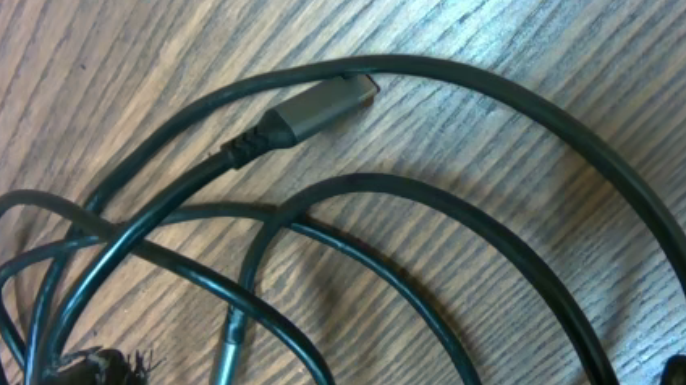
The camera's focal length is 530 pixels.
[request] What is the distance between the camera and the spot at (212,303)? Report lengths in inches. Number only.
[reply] 7.0
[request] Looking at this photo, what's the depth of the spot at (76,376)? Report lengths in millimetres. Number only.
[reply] 84
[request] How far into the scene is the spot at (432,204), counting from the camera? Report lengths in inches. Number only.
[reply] 5.5
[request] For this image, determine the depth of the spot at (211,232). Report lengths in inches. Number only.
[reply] 6.8
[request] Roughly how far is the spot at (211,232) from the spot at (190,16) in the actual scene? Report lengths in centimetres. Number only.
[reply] 6.6
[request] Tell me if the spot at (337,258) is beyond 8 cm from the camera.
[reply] Yep
